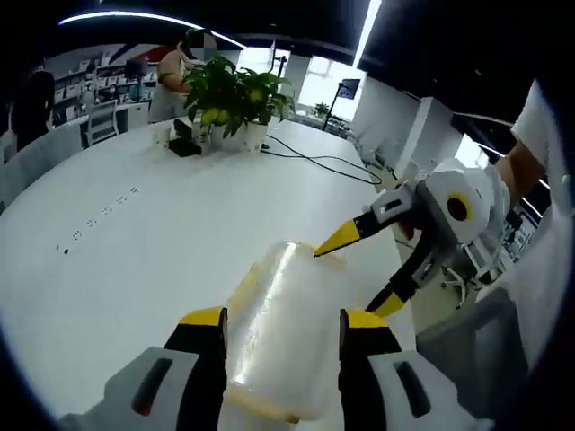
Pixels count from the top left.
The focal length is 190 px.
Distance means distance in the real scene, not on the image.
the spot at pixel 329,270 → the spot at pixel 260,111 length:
51.0 cm
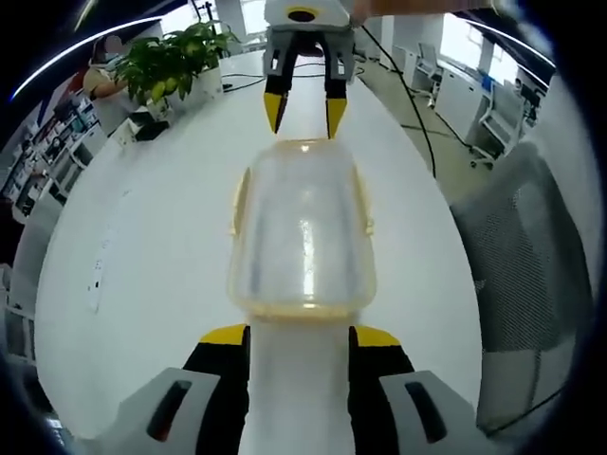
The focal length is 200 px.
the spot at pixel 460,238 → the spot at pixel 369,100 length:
41.0 cm
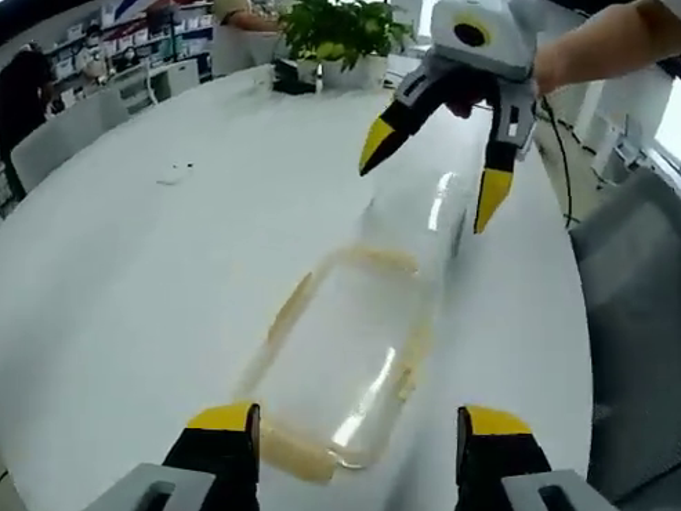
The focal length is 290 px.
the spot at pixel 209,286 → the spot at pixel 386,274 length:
16.6 cm
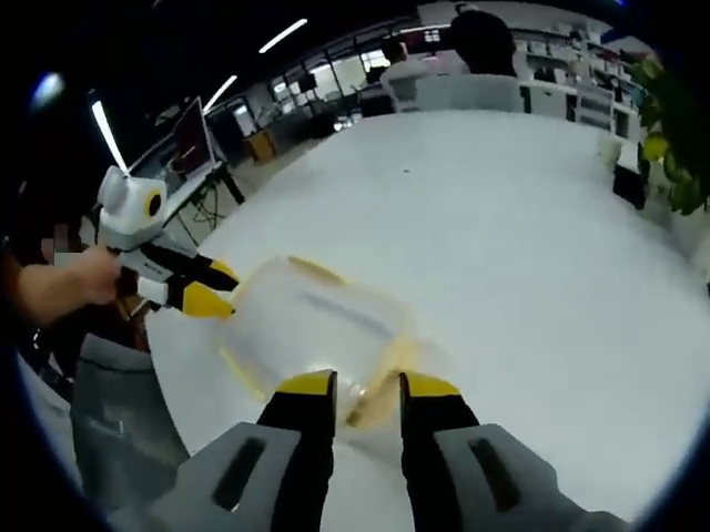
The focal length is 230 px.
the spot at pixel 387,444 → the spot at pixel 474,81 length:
110.9 cm
